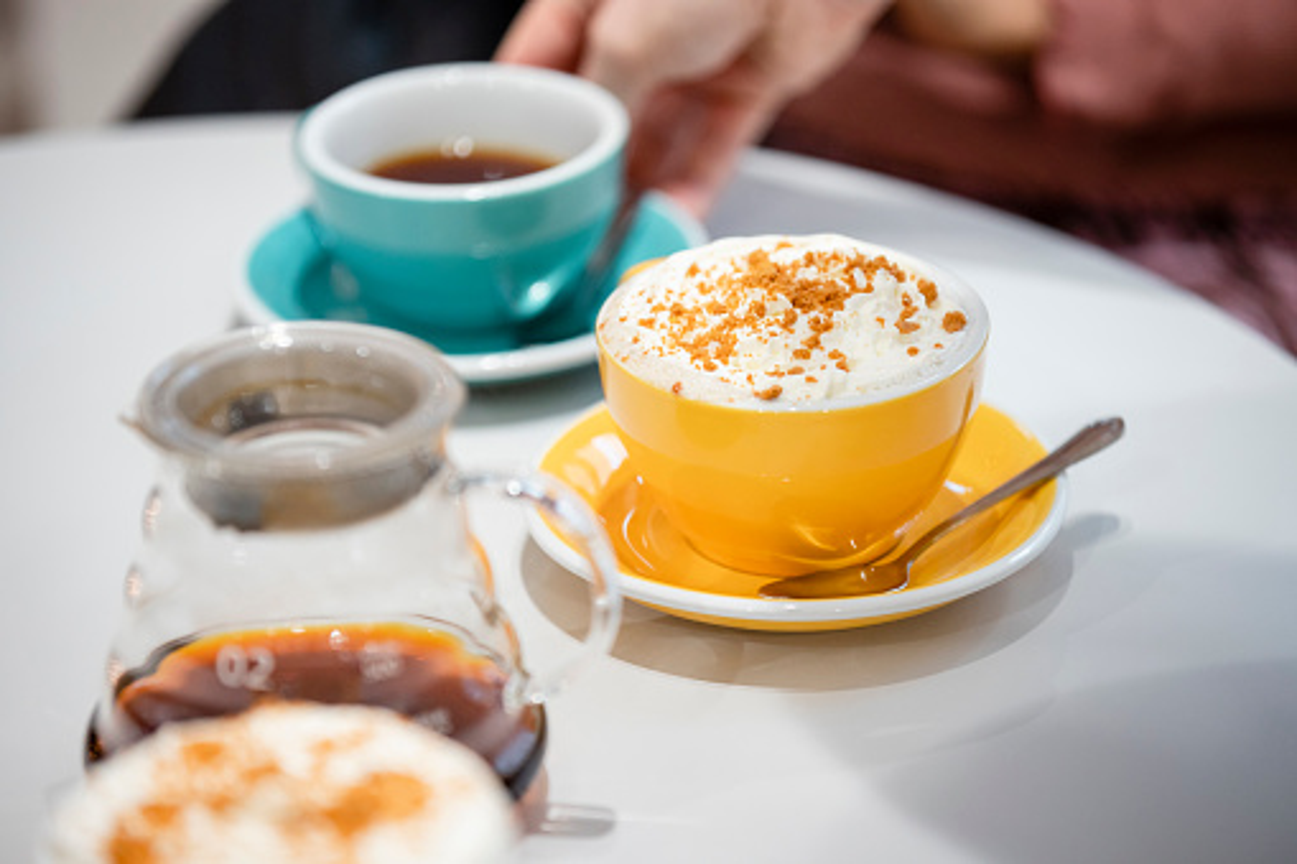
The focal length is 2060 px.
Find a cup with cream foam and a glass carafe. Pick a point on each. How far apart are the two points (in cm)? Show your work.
Cup with cream foam: pixel (791, 393), depth: about 54.1 cm
Glass carafe: pixel (327, 549), depth: about 49.4 cm
Offset across the image: about 12.1 cm
Depth offset = 54.1 - 49.4 = 4.7 cm
Straight-line distance = sqrt(offset across the image^2 + depth offset^2) = sqrt(12.1^2 + 4.7^2) = 13.0 cm
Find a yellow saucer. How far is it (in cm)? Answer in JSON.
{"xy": [740, 590], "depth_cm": 57.4}
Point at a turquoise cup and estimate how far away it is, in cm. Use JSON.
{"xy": [465, 223], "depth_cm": 71.0}
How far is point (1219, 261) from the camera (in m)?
0.924
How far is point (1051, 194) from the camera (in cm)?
101.9
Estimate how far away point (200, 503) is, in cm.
49.3
